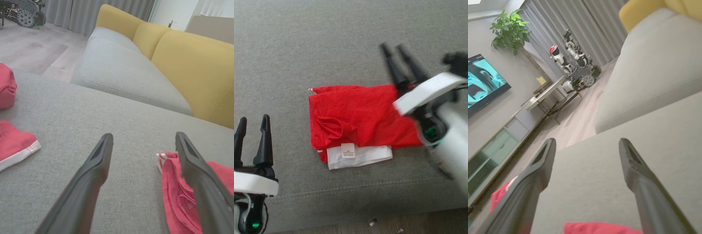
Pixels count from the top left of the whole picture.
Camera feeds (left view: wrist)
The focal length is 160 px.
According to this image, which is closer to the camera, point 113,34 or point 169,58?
point 169,58

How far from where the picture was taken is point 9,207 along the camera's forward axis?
0.167 metres

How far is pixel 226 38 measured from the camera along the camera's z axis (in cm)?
109.3

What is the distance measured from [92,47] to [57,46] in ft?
3.935

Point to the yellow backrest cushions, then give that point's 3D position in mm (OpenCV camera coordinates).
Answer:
(214,68), at (481, -245, 727)

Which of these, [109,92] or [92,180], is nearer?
[92,180]

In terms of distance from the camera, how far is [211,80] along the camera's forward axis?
2.384 feet

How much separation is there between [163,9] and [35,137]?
2974 mm

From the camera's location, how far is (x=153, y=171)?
0.812ft

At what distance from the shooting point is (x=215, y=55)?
2.469ft

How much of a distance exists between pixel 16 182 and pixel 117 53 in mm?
995

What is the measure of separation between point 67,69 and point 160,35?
956 millimetres

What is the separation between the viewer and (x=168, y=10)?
7.544ft

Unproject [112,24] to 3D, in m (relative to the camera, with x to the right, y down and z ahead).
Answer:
(-0.057, -1.455, 2.571)

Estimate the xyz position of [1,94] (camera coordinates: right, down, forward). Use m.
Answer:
(-0.166, -0.032, 0.257)

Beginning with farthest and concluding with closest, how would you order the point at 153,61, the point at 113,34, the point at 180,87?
1. the point at 113,34
2. the point at 153,61
3. the point at 180,87

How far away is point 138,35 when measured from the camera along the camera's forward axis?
2.312m

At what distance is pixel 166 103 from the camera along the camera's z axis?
69.1cm
